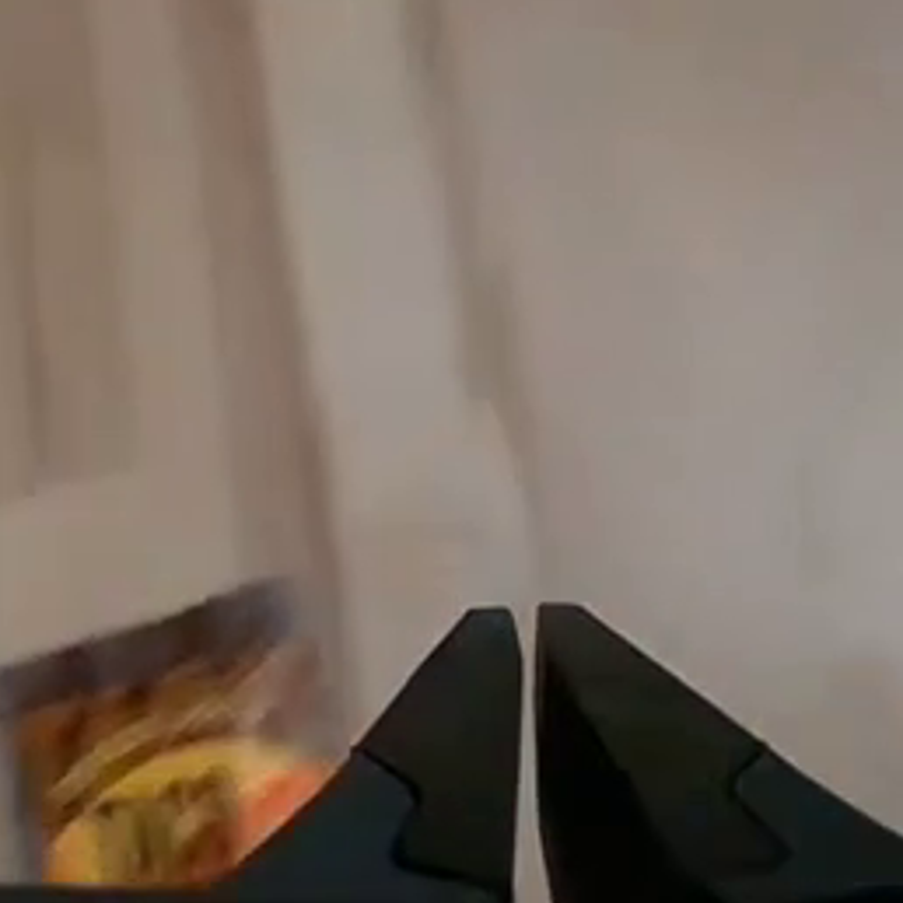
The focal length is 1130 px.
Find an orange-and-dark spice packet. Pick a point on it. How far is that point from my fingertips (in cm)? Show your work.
Where the fingertips would meet: at (521, 646), depth ≈ 10.9 cm
Orange-and-dark spice packet: at (169, 715), depth ≈ 25.1 cm
Ahead = object depth − fingertip depth = 25.1 − 10.9 = 14.2 cm
Right of the fingertips ≈ -6.4 cm
Down from the fingertips ≈ 4.0 cm
Straight-line distance = √(ahead² + right² + down²) = √(14.2² + (-6.4)² + 4.0²) = 16.1 cm
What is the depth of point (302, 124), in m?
0.284
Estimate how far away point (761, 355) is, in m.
0.244
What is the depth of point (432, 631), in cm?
24.8
